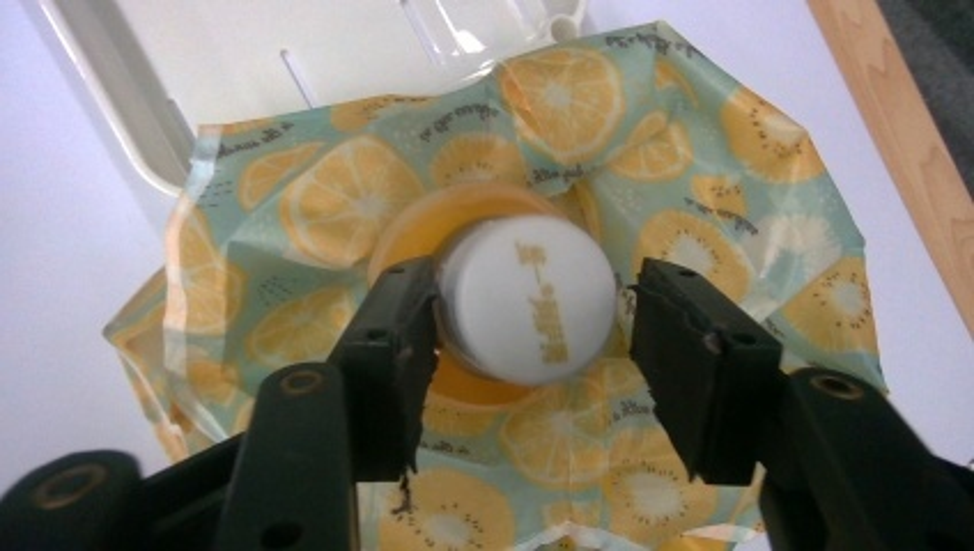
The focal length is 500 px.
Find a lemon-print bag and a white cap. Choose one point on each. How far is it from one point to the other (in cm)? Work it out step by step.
Lemon-print bag: pixel (607, 120), depth ≈ 19.8 cm
White cap: pixel (524, 272), depth ≈ 9.5 cm
Offset in the image plane ≈ 7.3 cm
Depth offset = 19.8 - 9.5 = 10.3 cm
Total distance = √(offset in the image plane² + depth offset²) = √(7.3² + 10.3²) = 12.6 cm
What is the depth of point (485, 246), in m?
0.094
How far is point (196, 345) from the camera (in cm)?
18.8
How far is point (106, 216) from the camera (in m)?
0.221
